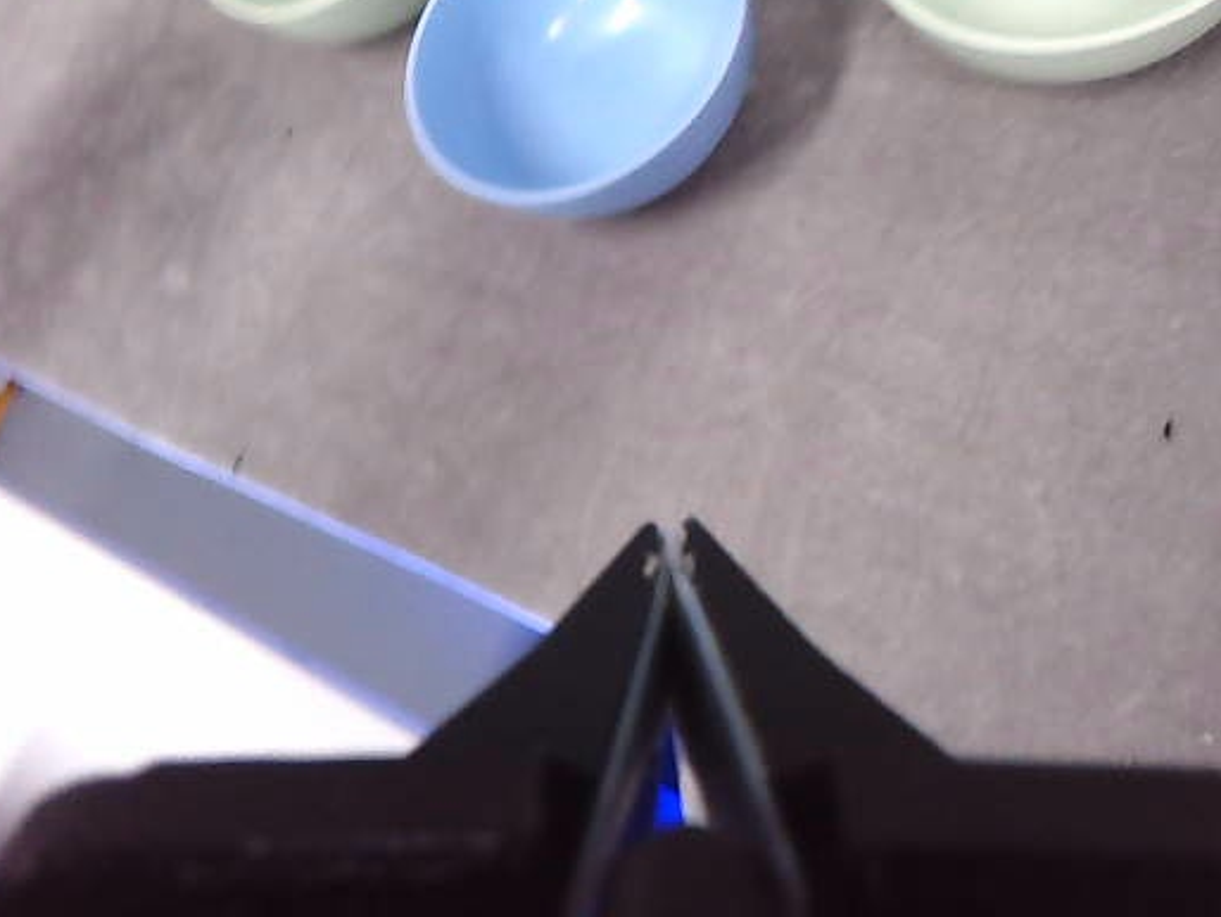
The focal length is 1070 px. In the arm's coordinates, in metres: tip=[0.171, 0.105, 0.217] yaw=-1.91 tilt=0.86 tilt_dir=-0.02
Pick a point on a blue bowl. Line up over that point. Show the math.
Blue bowl: pixel (583, 51)
Where the gripper would land: (907, 720)
Error right in the picture ≈ -0.109 m
Error up in the picture ≈ 0.263 m
Picture right, in the arm's axes = (cos(yaw), sin(yaw)) = (cos(-1.91), sin(-1.91)) = (-0.333, -0.943)
Picture up, in the arm's axes = (-sin(yaw), cos(yaw)) = (0.943, -0.333)
Move = error right × picture right + error up × picture up = -0.109 × (-0.333, -0.943) + 0.263 × (0.943, -0.333) = (0.284, 0.015) m
Goal = tip + move = (0.171, 0.105) + (0.284, 0.015) = (0.455, 0.120) m
Distance to move = √(0.284² + 0.015²) = 0.284 m
Already lined up (within 0.02 m)? 0.284 ≥ 0.02, so no
